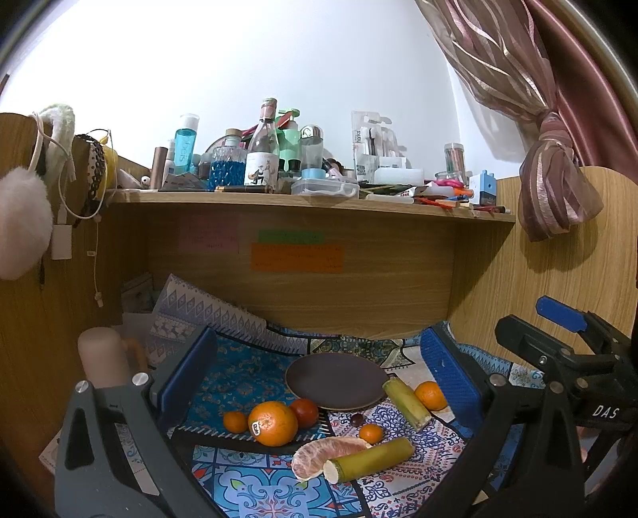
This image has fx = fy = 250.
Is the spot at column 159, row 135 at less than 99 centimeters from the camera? yes
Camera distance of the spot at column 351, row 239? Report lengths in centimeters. 55.9 centimeters or so.
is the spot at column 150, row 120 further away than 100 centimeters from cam no
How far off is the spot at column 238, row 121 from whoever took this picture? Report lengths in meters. The spot at column 238, row 121 sits about 0.499 meters away.
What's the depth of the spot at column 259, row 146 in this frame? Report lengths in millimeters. Close to 338 millimeters.
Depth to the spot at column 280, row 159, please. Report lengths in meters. Around 0.404 meters.
